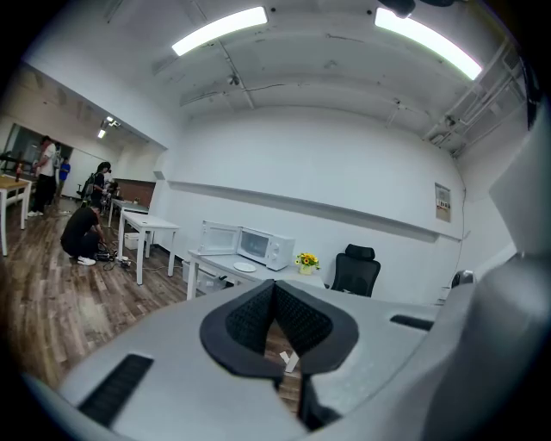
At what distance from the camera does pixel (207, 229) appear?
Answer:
0.85 m
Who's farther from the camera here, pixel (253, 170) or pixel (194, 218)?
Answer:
pixel (194, 218)
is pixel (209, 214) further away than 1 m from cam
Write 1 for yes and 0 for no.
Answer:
1
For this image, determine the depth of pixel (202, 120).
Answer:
2.23 m
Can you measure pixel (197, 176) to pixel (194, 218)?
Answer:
0.75 m
